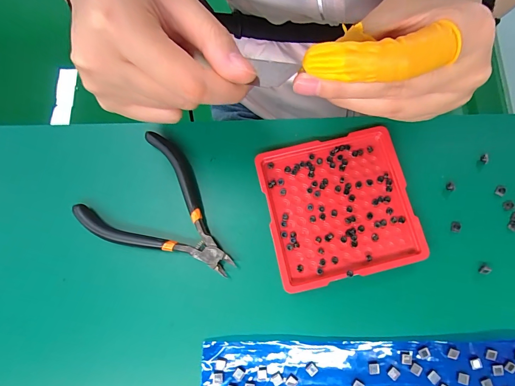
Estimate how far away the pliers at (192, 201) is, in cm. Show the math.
Edge pixels: (73, 206), (234, 265)
Actual size across the view ≈ 12.2 cm
Size in the image = √((234 − 73)² + (265 − 206)²) = 171 px
Focal length ≈ 310 px
Depth = focal length × actual size / size in the image = 310 × 12.2 / 171 = 22.1 cm
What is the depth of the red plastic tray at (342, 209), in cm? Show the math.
Edge pixels: (269, 226), (406, 191)
Actual size across the view ≈ 10.2 cm
Size in the image = √((406 − 269)² + (226 − 191)²) = 141 px
Depth = focal length × actual size / size in the image = 310 × 10.2 / 141 = 22.4 cm
